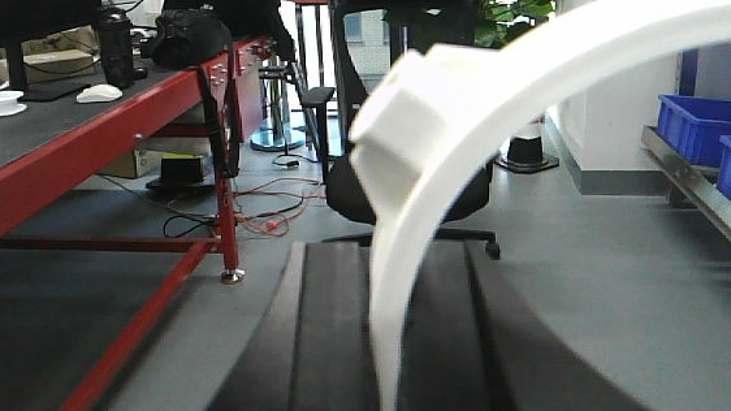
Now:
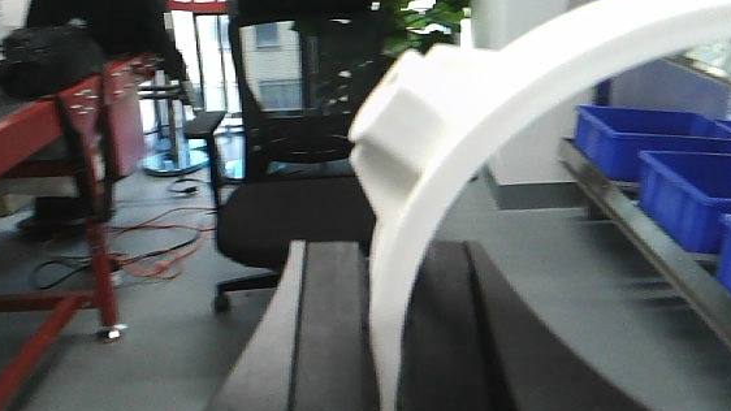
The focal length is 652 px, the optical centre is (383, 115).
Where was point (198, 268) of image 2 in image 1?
[302, 229]
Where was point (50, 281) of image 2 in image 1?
[178, 232]
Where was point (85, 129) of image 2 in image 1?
[218, 97]
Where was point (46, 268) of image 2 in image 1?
[174, 221]
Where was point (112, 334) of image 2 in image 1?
[233, 277]
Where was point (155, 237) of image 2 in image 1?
[264, 201]
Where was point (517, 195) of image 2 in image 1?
[599, 181]
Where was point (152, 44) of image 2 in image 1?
[270, 28]
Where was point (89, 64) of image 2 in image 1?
[221, 42]
